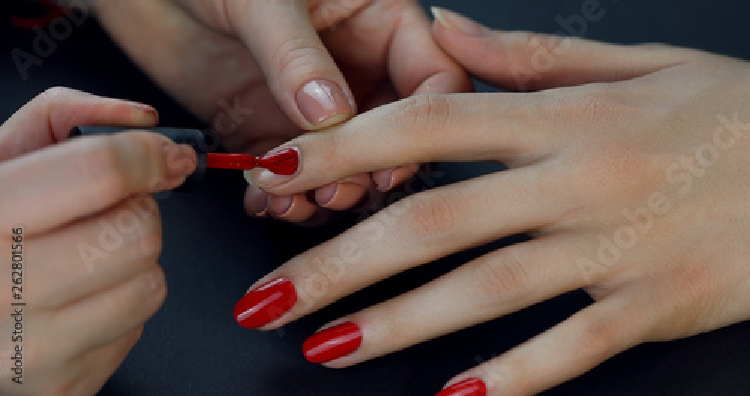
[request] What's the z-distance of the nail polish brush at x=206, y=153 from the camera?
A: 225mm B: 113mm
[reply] A
